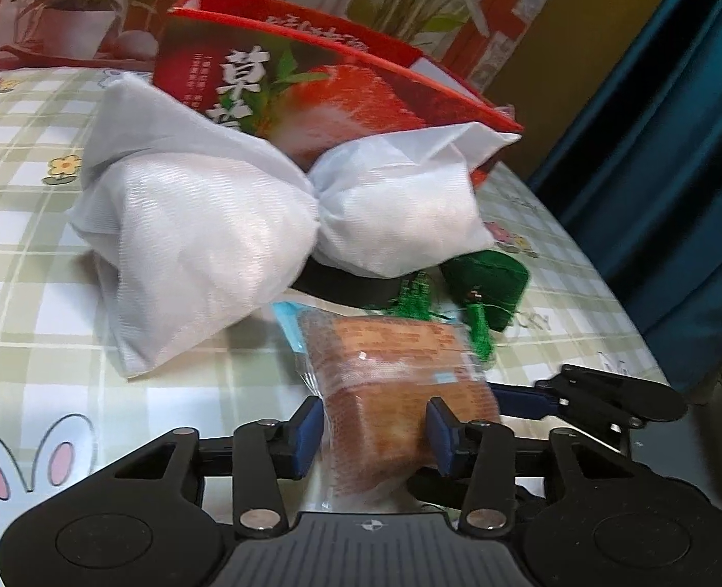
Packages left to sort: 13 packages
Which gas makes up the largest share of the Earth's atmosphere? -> Nitrogen.
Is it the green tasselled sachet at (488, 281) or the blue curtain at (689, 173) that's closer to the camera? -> green tasselled sachet
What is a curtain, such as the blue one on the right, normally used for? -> Blocking light and providing privacy.
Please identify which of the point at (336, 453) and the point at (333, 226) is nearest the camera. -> point at (336, 453)
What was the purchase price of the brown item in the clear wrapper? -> The photo cannot show its price.
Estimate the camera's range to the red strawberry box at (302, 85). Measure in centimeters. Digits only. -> 23
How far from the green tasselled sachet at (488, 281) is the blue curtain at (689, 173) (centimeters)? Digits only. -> 57
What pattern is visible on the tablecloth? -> The tablecloth has a checked pattern with small printed flowers.
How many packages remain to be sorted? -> 13 packages
